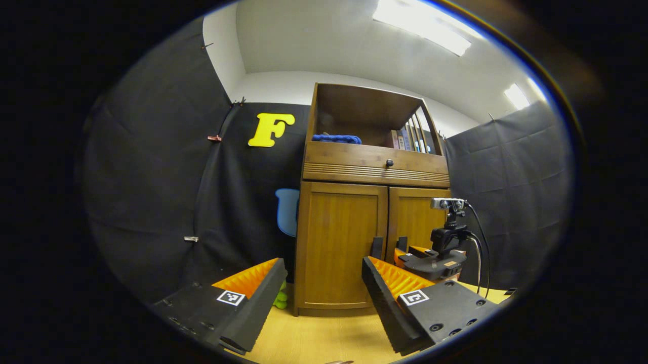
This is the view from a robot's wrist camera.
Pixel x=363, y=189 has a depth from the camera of 50 cm.
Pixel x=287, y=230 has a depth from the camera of 88 cm.
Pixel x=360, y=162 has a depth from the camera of 53 cm.
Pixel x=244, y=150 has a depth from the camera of 96 cm.
